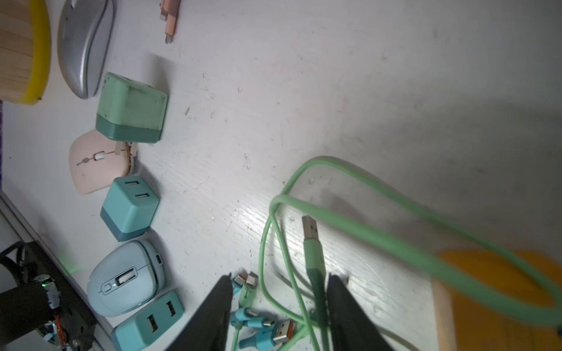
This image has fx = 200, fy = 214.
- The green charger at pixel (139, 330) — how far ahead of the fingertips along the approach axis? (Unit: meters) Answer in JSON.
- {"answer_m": 0.028}
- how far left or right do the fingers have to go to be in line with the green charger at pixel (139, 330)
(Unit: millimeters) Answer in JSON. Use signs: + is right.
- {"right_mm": -117}
